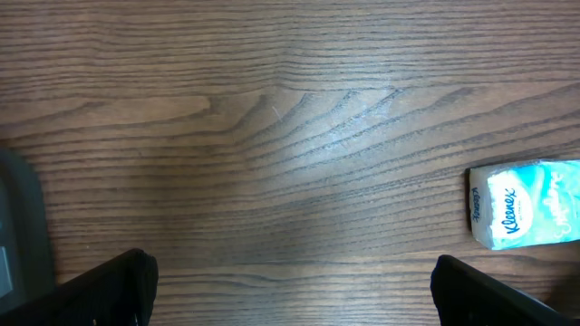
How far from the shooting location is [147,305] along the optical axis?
3.73 inches

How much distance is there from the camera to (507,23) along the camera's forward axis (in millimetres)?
204

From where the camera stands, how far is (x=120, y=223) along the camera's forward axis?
0.21m

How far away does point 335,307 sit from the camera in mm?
218

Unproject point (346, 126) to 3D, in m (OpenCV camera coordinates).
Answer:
(0.039, -0.026, 0.207)

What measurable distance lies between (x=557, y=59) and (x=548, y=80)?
1.5cm

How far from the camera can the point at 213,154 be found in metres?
0.21

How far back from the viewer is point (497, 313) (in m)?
0.07

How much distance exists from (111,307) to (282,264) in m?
0.15

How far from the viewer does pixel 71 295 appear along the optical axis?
0.06m

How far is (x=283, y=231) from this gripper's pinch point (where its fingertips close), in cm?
11.8

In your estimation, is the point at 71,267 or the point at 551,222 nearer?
the point at 551,222

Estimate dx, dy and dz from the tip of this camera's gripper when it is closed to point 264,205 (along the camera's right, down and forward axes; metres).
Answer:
(-0.018, -0.004, 0.115)

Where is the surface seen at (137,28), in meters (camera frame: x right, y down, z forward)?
(-0.105, -0.092, 0.200)

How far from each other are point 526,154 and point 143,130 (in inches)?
10.83

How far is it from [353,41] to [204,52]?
10.3 centimetres

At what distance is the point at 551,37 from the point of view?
8.10 inches

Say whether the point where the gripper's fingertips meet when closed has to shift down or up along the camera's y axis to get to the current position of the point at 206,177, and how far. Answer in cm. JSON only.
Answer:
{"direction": "up", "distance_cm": 2.4}

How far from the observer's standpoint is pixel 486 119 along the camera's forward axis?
8.24 inches

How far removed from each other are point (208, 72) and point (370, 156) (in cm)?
12.7

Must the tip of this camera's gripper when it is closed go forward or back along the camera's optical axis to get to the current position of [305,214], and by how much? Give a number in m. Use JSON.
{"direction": "forward", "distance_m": 0.116}

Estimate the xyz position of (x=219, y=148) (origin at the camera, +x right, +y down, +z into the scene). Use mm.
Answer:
(-50, -11, 207)

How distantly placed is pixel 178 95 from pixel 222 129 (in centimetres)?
3.8
